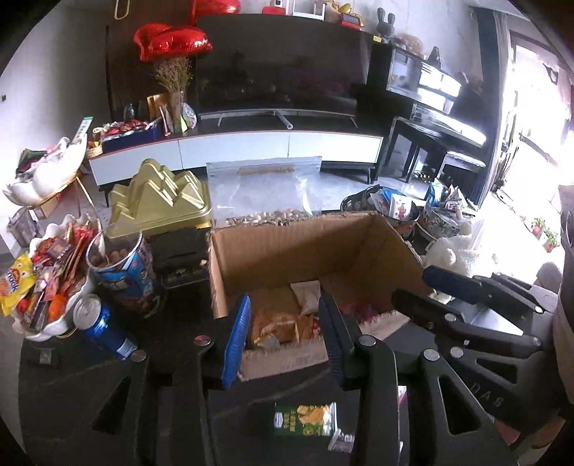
Does this frame include the open cardboard box?
Answer: yes
What distance is the blue can at <102, 324> from the camera at? Roughly is fine. Don't use digits.
Answer: nineteen centimetres
